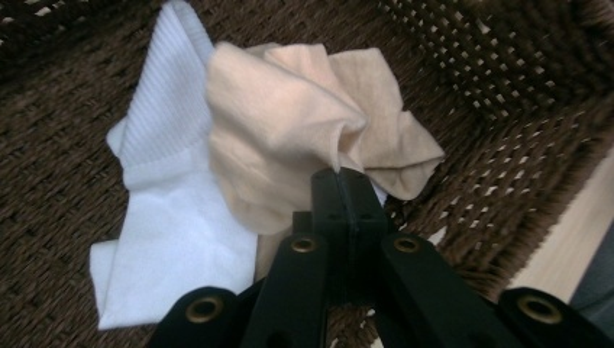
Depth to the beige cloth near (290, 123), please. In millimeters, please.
136 millimeters

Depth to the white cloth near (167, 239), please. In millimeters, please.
186 millimeters

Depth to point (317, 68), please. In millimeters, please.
197 millimeters

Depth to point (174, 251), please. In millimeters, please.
185 millimeters

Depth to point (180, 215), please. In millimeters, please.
192 millimeters

